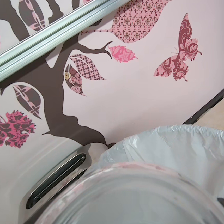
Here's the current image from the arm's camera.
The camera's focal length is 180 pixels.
- Which object lies further away from the lens, the spot at (1, 42) or the spot at (89, 39)? Reply in plain English.
- The spot at (89, 39) is further away.
- what depth is the spot at (207, 167) at
Reply in plain English.
- That's 222 mm.
- How far off is the spot at (12, 213) from whoever took this picture? Reply in plain English.
- Approximately 450 mm.
- From the camera, how far is the spot at (161, 135)? Reply in plain English.
- Somewhere near 239 mm.
- Can you tell how far the spot at (19, 109) is from the camera? Reply in plain English.
- Approximately 372 mm.
- Roughly how far is the spot at (161, 135) from the spot at (89, 39) in the actual scene? Reply in plain English.
- The distance is about 249 mm.
- Give me the range from the camera to the spot at (21, 186). Reply in plain English.
- 436 mm from the camera.
